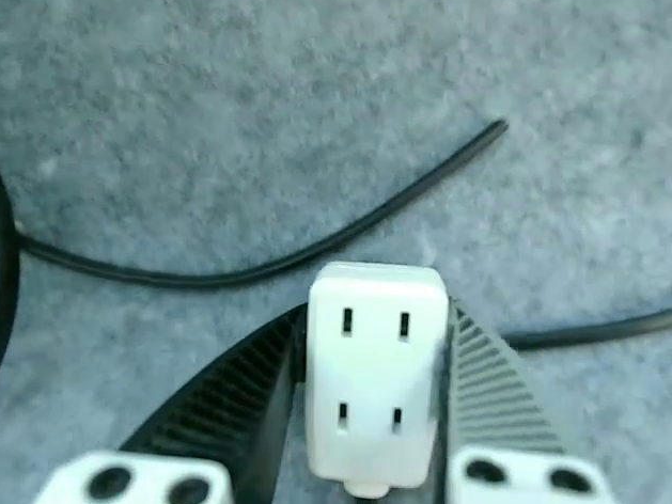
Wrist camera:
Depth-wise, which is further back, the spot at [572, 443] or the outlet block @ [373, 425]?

The outlet block @ [373, 425].

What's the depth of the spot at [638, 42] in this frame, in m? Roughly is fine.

0.11 meters.

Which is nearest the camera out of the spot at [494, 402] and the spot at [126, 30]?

The spot at [494, 402].

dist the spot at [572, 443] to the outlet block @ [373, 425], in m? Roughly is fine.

0.04 meters.

